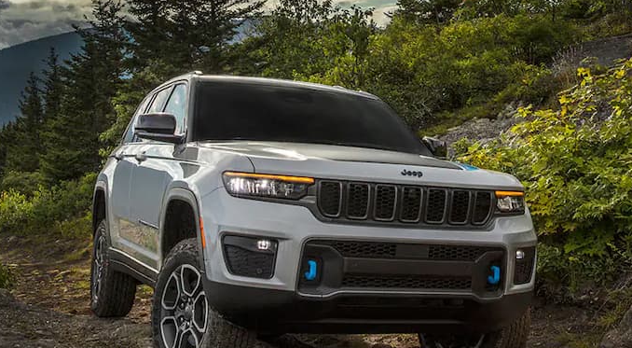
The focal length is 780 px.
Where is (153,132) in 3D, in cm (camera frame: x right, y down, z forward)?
(-109, -28, 521)

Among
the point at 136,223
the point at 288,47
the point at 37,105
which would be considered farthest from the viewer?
the point at 37,105

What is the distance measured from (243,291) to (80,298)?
6.11 m

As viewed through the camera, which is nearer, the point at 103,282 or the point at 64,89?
the point at 103,282

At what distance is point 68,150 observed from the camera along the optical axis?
117 feet

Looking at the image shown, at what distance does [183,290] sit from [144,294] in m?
4.70

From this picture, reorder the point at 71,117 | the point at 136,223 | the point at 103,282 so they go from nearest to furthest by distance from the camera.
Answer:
the point at 136,223 → the point at 103,282 → the point at 71,117

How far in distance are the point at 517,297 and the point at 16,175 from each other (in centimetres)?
4273

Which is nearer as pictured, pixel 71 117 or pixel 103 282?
pixel 103 282

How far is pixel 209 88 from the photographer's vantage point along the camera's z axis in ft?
18.6

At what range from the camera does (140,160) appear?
6.08 m

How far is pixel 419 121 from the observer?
13.3 metres

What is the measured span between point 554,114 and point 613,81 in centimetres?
76

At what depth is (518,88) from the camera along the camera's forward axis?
12492mm

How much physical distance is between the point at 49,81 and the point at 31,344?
73643mm

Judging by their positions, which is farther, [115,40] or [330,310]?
[115,40]

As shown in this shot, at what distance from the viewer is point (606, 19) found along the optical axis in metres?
18.1

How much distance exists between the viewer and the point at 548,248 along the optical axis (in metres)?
6.84

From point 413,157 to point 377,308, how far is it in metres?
1.27

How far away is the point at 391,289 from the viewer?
4.04 metres

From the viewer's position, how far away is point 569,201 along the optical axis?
668 cm

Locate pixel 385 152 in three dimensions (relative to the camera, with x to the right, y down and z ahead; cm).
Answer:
(45, -14, 512)

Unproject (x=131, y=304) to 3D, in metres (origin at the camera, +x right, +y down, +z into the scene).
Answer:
(-1.72, 1.22, 7.18)
